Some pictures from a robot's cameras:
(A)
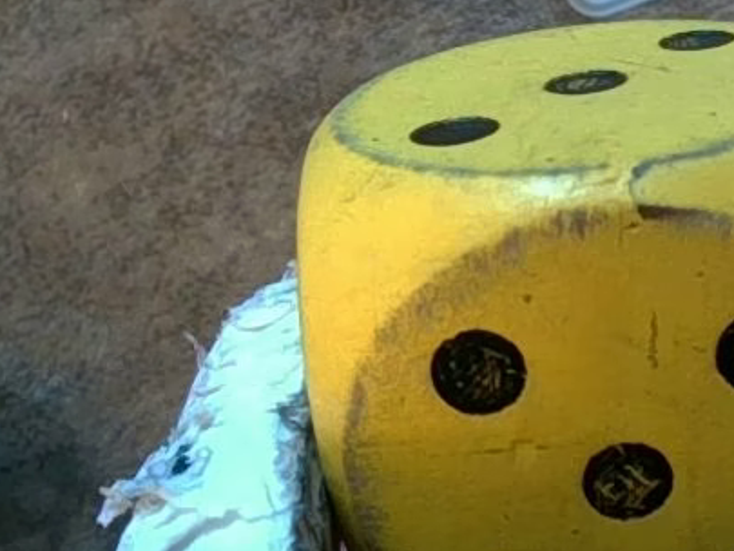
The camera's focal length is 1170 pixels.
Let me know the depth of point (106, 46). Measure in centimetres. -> Approx. 50.4 cm.
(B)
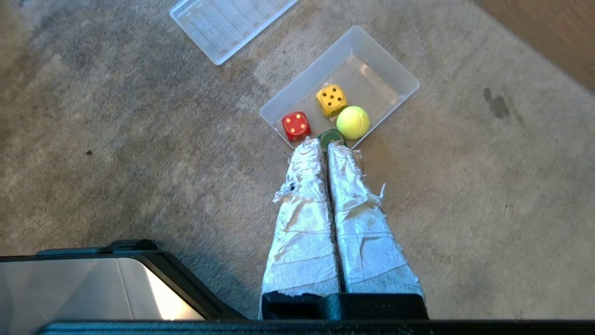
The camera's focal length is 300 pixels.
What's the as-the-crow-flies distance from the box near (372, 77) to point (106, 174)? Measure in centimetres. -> Approx. 61.5 cm.
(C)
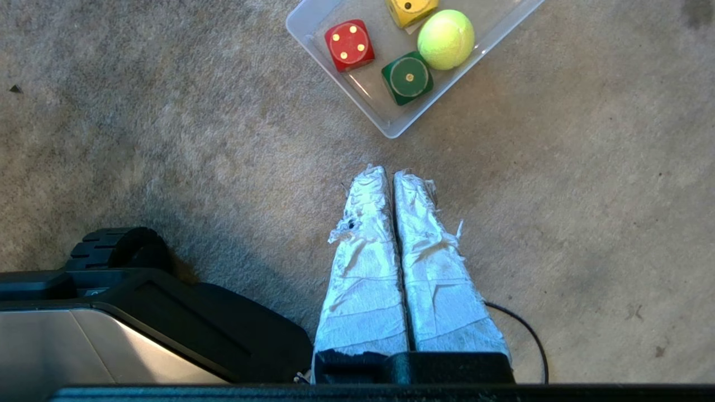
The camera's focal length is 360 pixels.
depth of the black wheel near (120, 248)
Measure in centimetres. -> Approx. 43.8 cm.
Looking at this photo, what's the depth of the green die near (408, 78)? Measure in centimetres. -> Approx. 42.1 cm.
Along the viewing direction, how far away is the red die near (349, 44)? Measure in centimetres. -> Approx. 41.5 cm.
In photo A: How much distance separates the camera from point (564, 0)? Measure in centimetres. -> Approx. 47.3 cm.
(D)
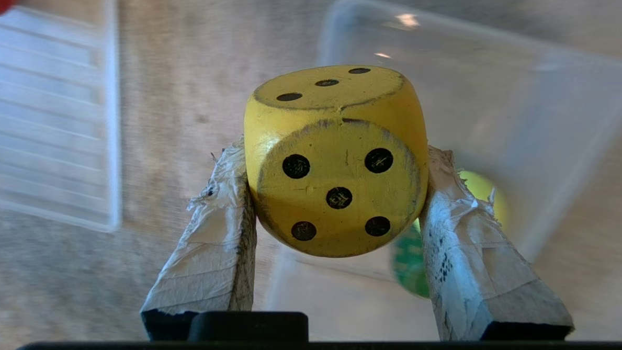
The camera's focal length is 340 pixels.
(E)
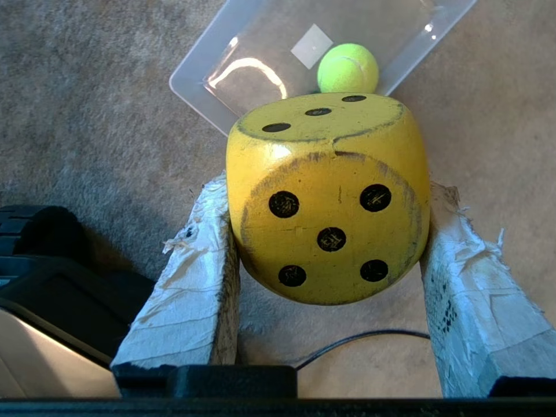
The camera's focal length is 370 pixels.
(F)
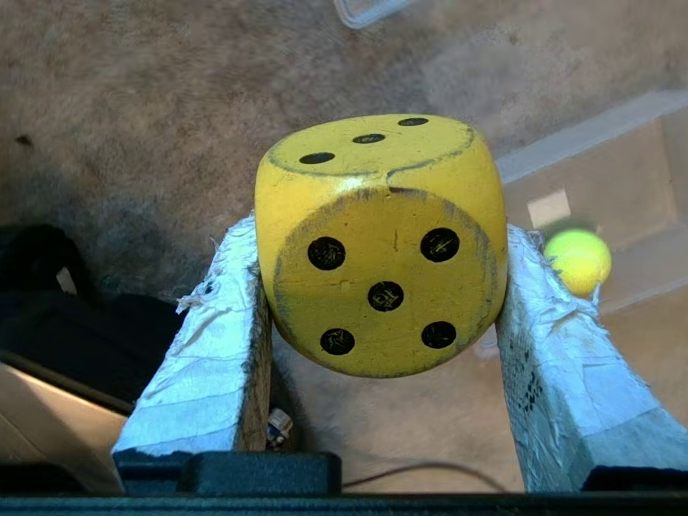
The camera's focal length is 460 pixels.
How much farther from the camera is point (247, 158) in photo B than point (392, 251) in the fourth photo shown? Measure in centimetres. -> 30.1 cm.
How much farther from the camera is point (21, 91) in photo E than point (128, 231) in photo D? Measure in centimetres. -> 11.2 cm.
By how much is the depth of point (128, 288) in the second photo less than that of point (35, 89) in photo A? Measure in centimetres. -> 14.4 cm.
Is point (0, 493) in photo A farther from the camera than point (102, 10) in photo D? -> Yep.
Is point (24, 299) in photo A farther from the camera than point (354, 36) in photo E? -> Yep.
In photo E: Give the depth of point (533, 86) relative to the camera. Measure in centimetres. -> Approx. 42.7 cm.
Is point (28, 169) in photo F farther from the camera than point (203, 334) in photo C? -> Yep.
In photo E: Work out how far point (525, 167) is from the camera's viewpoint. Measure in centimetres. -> Approx. 45.7 cm.
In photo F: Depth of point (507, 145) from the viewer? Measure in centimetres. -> Approx. 46.1 cm.
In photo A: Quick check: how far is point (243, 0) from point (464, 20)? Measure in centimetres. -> Approx. 9.0 cm.
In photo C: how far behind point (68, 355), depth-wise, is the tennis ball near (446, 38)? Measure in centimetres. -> Approx. 10.7 cm.
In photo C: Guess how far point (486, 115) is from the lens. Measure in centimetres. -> Approx. 48.0 cm.
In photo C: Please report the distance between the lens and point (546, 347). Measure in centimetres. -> Approx. 56.4 cm.
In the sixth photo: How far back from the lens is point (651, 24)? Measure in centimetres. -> Approx. 41.3 cm.
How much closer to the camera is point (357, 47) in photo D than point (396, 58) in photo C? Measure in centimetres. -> 19.9 cm.
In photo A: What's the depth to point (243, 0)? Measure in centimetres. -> Approx. 49.3 cm.
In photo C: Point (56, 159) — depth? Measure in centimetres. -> Approx. 50.9 cm.
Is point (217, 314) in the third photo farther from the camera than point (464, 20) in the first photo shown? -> Nope.
